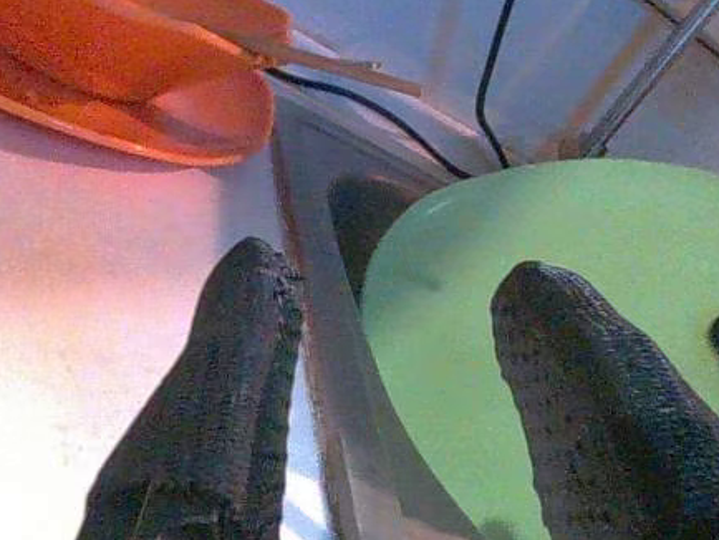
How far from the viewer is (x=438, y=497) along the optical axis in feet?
0.754

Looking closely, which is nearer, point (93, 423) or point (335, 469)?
point (93, 423)

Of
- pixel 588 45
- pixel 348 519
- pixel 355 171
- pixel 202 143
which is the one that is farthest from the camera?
pixel 588 45

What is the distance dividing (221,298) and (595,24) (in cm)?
53.2

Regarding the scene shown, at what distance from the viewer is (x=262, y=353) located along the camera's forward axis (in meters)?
0.076

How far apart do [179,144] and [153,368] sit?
14.5 cm

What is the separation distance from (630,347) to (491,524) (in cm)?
18.0

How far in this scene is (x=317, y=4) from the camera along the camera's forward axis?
1.627 ft

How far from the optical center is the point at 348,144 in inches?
18.51

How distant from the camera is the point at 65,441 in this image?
0.162m

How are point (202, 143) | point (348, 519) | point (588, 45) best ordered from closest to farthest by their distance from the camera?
point (348, 519) < point (202, 143) < point (588, 45)

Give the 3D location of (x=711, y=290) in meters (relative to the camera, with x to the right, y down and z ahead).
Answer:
(0.171, 0.010, 0.327)

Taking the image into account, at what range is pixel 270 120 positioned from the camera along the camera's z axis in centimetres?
37.4

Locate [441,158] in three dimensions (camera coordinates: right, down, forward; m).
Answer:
(0.070, -0.094, 0.567)

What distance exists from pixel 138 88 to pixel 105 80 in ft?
0.059

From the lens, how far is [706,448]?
0.208 ft

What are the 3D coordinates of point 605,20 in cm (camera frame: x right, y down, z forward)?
(19.7, -19.9, 53.5)

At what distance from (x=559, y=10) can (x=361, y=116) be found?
0.576 ft

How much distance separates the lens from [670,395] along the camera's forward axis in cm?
6.9

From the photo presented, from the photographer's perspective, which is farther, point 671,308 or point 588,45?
point 588,45

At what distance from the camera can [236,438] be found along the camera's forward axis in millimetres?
64

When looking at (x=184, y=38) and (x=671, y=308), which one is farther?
(x=671, y=308)
